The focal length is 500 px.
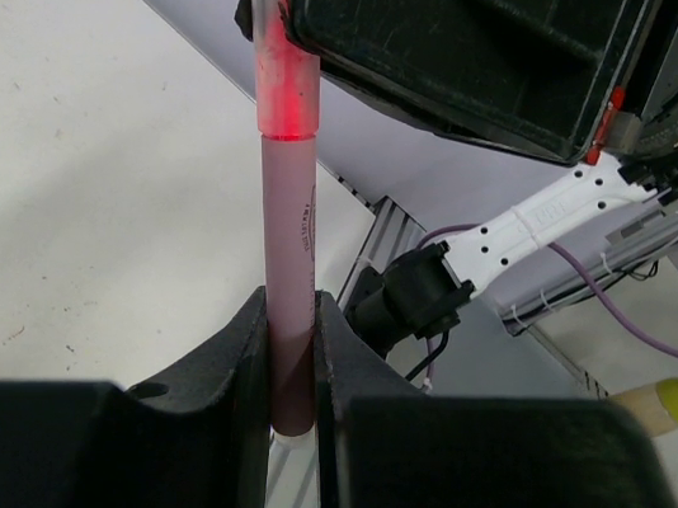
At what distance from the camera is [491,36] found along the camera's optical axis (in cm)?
10.7

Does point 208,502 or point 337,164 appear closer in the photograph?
point 208,502

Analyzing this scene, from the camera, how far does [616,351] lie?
0.935 m

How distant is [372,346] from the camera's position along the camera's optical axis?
0.568 meters

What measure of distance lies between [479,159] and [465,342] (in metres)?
0.273

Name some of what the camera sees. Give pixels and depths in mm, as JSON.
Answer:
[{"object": "pinkish-red pen", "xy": [291, 276], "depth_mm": 106}]

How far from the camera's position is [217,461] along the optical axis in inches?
2.45

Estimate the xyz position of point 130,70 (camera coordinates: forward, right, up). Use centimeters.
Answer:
(59.0, -25.6, 22.5)

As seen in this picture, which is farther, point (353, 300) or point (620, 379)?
point (620, 379)

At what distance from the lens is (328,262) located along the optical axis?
64.0 cm

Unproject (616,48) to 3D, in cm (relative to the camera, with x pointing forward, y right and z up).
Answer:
(11.7, 6.5, 4.8)

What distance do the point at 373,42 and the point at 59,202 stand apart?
16.92 inches

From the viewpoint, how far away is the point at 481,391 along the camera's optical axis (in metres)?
0.711

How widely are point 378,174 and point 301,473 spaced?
1.609 feet

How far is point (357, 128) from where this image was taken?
30.23 inches

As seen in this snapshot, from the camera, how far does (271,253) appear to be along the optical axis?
106 mm

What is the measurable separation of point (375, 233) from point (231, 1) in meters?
0.403

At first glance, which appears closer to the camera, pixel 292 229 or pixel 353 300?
pixel 292 229
